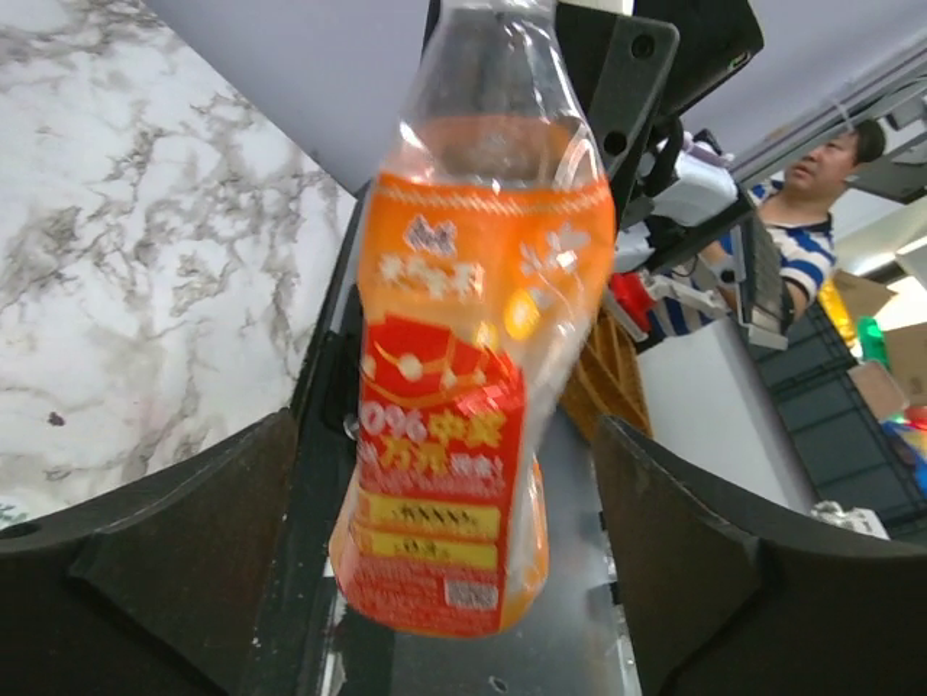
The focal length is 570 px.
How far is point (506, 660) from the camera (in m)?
0.55
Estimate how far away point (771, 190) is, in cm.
143.9
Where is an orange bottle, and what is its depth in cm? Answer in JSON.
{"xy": [487, 253], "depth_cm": 11.2}
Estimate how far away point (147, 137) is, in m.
0.50
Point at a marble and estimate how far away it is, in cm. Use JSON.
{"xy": [171, 232], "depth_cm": 47.1}
